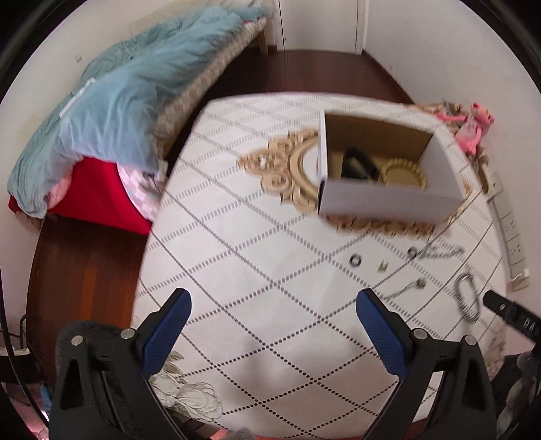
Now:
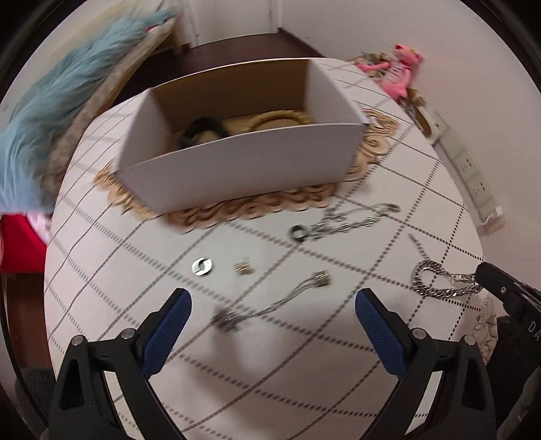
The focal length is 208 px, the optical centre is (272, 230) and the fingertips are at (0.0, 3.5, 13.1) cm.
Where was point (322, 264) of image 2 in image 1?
[421, 275]
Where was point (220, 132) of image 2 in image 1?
[369, 166]
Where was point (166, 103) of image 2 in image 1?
[332, 128]
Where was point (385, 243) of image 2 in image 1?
[453, 271]
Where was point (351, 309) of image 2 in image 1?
[430, 307]
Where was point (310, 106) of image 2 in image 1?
[424, 165]
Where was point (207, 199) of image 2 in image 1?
[362, 215]
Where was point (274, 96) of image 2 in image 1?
[403, 150]
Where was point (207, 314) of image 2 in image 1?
[354, 292]
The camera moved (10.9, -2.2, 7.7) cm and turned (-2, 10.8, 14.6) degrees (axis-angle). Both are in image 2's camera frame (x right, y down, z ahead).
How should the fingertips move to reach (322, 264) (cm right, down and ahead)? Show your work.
Match in image 1: (421, 275)
Lens distortion: too large to triangulate
Depth: about 15.5 cm
Right of the camera = (x - centre x) * depth / focal length = (322 - 272) * 15.5 / 208 = 3.7 cm
Down from the camera = (y - centre y) * depth / focal length = (264 - 230) * 15.5 / 208 = 2.5 cm
Offset = (right, down, depth) - fingertips = (3.7, 2.5, 15.5) - (0.0, 3.5, 13.1) = (3.7, -1.0, 2.4) cm
If I closed now, would that point be between the fingertips? no
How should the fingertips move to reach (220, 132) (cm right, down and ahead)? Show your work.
Match in image 1: (369, 166)
Lens distortion: too large to triangulate
Depth: about 19.2 cm
Right of the camera: about -5.3 cm
Down from the camera: about -10.0 cm
Offset = (right, down, depth) - fingertips = (-5.3, -10.0, 19.2) - (0.0, 3.5, 13.1) = (-5.3, -13.5, 6.1) cm
If I closed now, would that point be between the fingertips? no
